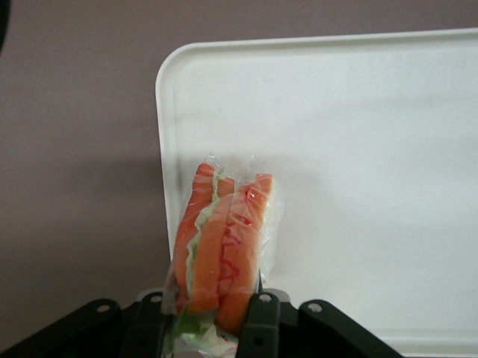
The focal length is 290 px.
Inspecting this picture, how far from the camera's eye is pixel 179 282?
0.13m

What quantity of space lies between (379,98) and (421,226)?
0.11 meters

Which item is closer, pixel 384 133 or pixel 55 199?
pixel 384 133

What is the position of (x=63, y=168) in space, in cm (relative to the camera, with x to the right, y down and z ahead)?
(-15.5, -1.2, 25.3)

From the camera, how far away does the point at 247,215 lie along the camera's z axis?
153 millimetres

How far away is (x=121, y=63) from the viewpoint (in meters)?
0.23

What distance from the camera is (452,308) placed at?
0.25 m

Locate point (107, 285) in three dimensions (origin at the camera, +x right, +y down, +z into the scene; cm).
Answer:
(-12.7, 9.7, 27.4)

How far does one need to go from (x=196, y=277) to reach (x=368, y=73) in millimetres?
196

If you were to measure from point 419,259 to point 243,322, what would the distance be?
20.6cm

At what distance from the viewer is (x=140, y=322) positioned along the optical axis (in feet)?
0.32

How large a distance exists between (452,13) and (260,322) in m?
0.25

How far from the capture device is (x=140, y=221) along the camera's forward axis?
0.26 m

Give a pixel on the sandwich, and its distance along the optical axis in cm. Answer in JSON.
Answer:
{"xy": [223, 242], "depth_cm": 13.3}

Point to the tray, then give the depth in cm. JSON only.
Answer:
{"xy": [358, 149], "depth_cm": 23.2}

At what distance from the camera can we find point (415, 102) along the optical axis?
22.2 centimetres

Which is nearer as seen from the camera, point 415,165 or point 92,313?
point 92,313

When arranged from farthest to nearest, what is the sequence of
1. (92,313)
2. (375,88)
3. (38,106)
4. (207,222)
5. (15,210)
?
1. (15,210)
2. (38,106)
3. (375,88)
4. (207,222)
5. (92,313)

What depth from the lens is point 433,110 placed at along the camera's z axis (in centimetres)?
22.2
